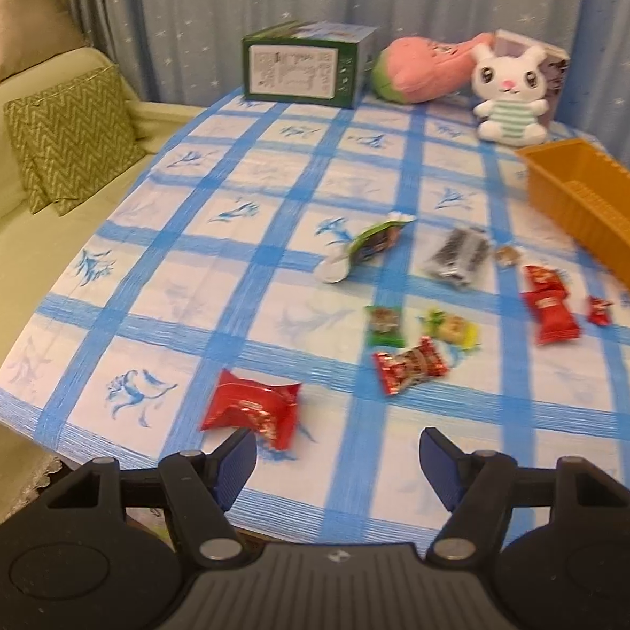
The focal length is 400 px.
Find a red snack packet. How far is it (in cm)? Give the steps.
Location: (266, 409)
Endpoints: (212, 396), (296, 418)
Size in the image = sqrt((296 - 212)**2 + (418 - 396)**2) = 87 px
Actual size ~ 5.9 cm
Depth = focal length * actual size / size in the image = 400 * 5.9 / 87 = 27.1 cm
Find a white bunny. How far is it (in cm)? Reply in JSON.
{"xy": [513, 85], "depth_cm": 50.1}
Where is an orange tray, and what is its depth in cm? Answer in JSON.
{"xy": [611, 210], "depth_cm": 48.9}
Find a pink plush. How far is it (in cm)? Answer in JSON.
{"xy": [415, 68], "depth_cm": 57.3}
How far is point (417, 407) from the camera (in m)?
0.290
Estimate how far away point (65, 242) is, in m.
0.890
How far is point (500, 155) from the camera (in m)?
0.551
